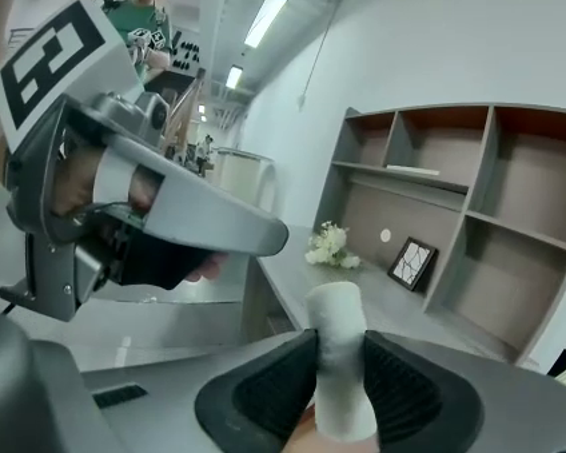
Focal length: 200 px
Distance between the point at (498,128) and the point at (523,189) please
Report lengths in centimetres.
17.1 cm
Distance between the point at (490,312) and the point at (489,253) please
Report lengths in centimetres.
15.9 cm
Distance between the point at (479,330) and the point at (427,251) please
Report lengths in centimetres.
27.6 cm
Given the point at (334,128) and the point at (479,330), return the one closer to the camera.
the point at (479,330)
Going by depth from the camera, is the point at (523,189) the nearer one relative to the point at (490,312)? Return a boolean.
true
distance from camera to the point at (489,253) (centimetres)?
33.8 cm
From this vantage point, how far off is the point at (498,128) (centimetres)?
29.1 cm
